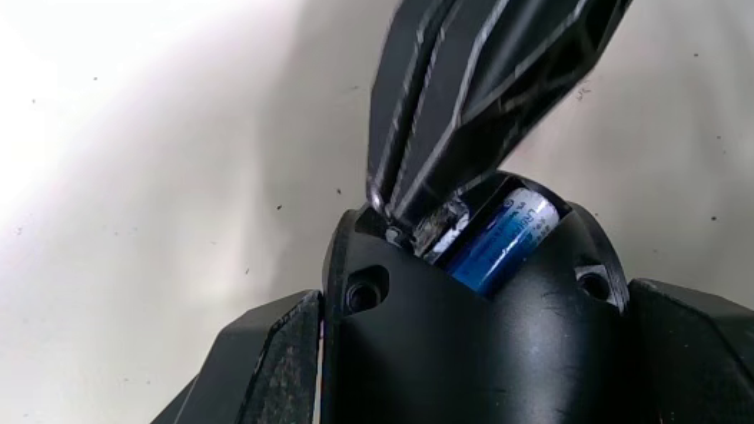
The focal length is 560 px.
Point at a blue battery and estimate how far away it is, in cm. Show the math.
Location: (527, 218)
Opposite edges: (466, 284), (543, 197)
Size in the image = sqrt((543 - 466)^2 + (284 - 197)^2) = 116 px
Actual size ≈ 2.1 cm
Depth = focal length * actual size / size in the image = 560 * 2.1 / 116 = 10.1 cm
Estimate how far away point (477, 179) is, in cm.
9.7
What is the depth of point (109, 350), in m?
0.117
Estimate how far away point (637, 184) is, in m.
0.149
